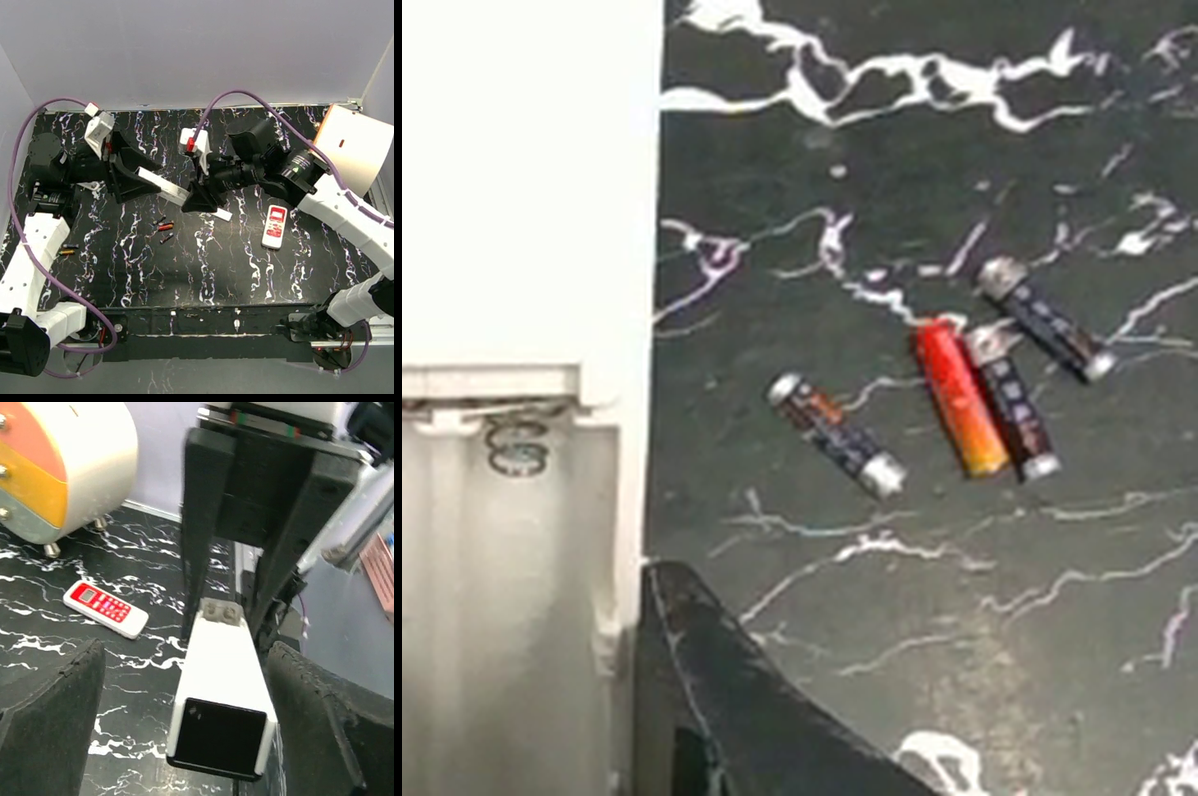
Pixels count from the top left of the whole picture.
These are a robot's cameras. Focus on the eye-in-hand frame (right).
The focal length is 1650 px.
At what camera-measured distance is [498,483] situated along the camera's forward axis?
4.62 inches

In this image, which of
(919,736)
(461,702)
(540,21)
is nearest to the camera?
(540,21)

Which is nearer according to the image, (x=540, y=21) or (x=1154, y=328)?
(x=540, y=21)

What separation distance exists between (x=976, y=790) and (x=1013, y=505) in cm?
7.5

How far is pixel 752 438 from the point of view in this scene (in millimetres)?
451

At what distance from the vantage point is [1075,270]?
1.517ft

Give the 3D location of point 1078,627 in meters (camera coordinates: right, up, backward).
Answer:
(0.070, -0.060, -0.443)

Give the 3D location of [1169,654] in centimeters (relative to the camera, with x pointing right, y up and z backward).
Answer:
(9.3, -6.6, -44.2)

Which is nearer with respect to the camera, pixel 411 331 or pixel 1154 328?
pixel 411 331

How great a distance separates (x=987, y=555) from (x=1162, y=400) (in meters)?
0.062

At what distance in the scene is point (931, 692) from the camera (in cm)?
43.8

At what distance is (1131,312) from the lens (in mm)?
460

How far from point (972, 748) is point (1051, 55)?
0.192 meters

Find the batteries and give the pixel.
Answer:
(949, 392)

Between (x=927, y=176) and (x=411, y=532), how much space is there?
0.362 meters

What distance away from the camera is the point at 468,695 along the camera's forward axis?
0.125 m

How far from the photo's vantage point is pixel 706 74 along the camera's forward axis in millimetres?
472

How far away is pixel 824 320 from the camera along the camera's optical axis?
45.8cm
